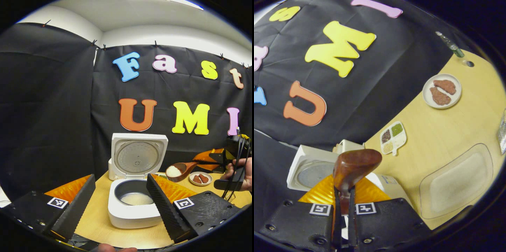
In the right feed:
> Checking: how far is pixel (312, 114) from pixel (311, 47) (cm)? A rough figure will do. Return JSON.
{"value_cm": 51}
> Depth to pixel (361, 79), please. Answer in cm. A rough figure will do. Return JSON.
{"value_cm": 59}
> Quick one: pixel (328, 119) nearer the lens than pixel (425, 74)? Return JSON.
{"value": false}
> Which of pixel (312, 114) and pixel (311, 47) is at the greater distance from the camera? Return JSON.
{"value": "pixel (312, 114)"}
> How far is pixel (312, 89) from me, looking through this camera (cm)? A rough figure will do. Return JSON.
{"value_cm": 56}
